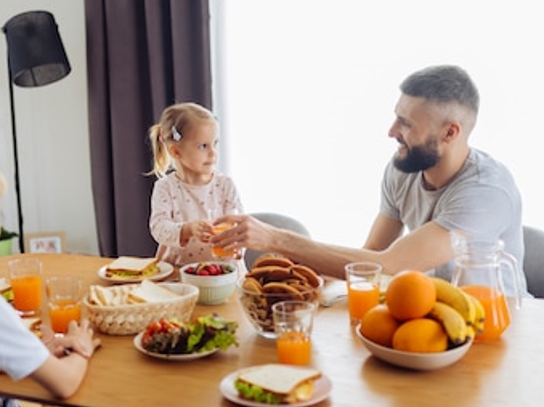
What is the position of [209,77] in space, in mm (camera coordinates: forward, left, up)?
(3754, 303, 608)

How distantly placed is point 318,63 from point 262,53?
30cm

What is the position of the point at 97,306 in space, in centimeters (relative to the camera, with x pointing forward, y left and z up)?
(175, 40, -23)

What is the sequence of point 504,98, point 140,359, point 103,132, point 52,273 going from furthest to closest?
point 103,132, point 504,98, point 52,273, point 140,359

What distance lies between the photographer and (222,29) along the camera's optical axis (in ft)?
12.3

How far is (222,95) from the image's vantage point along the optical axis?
12.6 feet

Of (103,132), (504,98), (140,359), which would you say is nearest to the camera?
(140,359)

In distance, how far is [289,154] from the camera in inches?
149

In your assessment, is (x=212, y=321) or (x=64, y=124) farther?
(x=64, y=124)

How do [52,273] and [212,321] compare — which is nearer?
[212,321]

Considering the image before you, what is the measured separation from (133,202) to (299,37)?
1.18 m

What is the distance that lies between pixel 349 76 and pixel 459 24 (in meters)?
0.53

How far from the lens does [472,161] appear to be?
2379mm

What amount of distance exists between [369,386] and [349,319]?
0.38 meters

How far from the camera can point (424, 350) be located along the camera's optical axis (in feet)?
4.96

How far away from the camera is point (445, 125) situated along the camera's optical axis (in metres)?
2.34

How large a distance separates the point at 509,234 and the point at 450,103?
0.42m

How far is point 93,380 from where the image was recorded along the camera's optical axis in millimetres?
1533

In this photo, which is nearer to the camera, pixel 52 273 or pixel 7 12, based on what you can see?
pixel 52 273

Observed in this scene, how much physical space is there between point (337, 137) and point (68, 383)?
94.1 inches

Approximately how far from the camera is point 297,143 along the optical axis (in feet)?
12.4

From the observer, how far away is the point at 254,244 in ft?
7.19

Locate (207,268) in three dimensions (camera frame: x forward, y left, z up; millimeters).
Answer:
(2011, 166, -167)
